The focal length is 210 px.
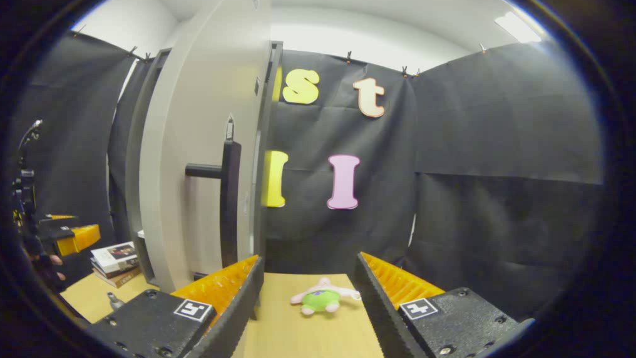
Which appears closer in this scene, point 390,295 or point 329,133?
point 390,295

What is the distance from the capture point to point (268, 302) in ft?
1.676

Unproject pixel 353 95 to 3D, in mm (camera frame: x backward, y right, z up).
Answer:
(-980, 200, 507)

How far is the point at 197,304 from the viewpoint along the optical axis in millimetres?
62

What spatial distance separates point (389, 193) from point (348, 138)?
0.367 meters

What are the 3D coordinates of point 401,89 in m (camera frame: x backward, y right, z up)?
(-0.989, 0.497, 0.590)

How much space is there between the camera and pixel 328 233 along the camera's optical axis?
90.4cm

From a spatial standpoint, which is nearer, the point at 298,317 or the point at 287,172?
the point at 298,317

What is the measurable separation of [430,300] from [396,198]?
0.947 metres

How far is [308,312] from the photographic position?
46.5 centimetres

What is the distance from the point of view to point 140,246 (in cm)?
32.3

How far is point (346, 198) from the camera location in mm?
919

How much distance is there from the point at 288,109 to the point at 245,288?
0.972 meters

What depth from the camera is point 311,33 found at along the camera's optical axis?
1013 millimetres

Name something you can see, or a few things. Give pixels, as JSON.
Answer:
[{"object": "open door", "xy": [196, 157]}, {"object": "wooden table", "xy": [303, 345]}]

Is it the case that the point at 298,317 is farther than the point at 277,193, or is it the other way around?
the point at 277,193

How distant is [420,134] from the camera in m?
0.942

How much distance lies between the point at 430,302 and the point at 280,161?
2.802 feet
